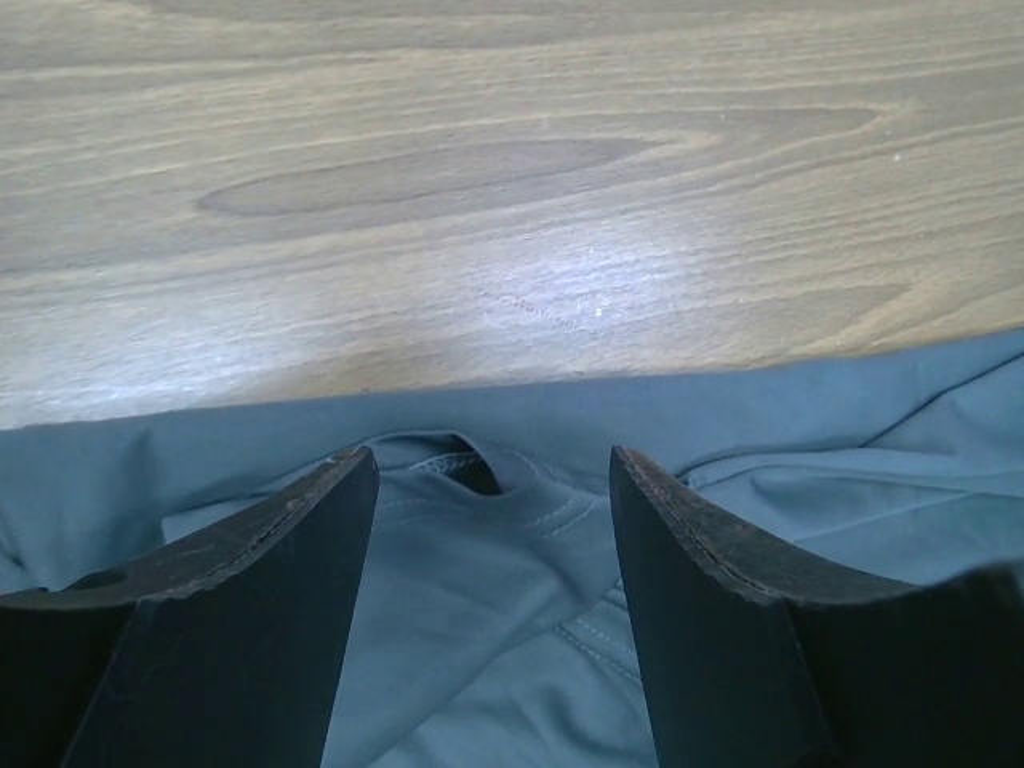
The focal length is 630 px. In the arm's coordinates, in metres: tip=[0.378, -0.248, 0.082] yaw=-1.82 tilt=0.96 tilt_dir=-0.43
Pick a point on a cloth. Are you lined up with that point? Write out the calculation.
Cloth: at (492, 656)
Spot straight below the gripper: (453, 451)
Gap right in the image ≈ 0.012 m
Gap up in the image ≈ -0.068 m
Image right, in the arm's axes = (cos(yaw), sin(yaw)) = (cos(-1.82), sin(-1.82)) = (-0.247, -0.969)
Image up, in the arm's axes = (-sin(yaw), cos(yaw)) = (0.969, -0.247)
Move = gap right * image right + gap up * image up = 0.012 * (-0.247, -0.969) + (-0.068) * (0.969, -0.247) = (-0.069, 0.005) m
Goal = tip + move = (0.378, -0.248) + (-0.069, 0.005) = (0.309, -0.243) m
Length of the move = sqrt((-0.069)^2 + 0.005^2) = 0.069 m
Lined up (within 0.02 m)? 0.069 >= 0.02, so no
